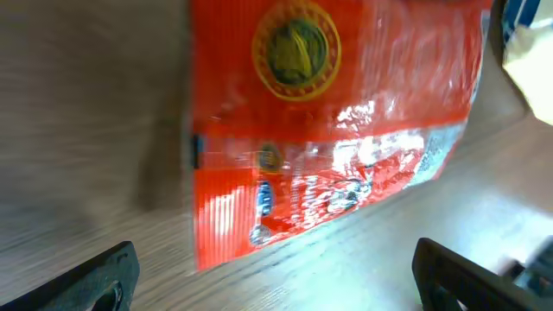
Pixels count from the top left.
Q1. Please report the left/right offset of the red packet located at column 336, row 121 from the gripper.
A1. Best guess: 2.3 cm right.

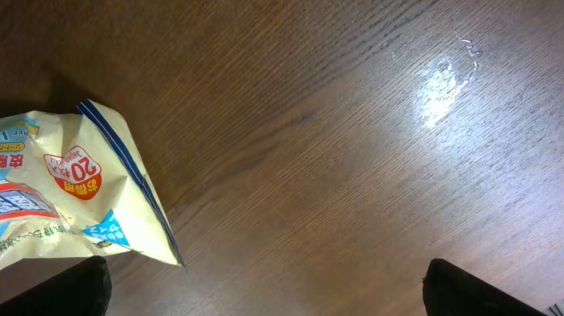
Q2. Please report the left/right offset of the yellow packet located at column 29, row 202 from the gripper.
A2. Best guess: 14.7 cm left.

